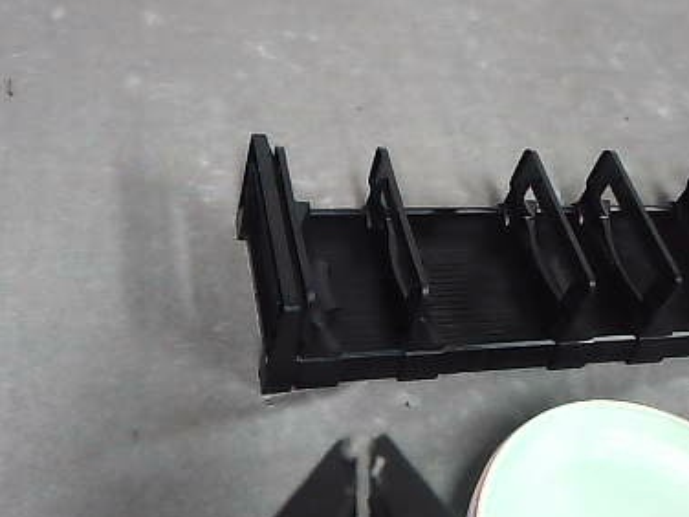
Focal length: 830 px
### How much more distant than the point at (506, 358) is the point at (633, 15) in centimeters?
27.2cm

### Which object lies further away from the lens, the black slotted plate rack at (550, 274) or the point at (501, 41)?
The point at (501, 41)

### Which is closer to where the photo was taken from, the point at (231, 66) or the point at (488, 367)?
The point at (488, 367)

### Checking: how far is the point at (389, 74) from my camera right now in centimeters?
63.3cm

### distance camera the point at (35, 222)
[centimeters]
48.5cm

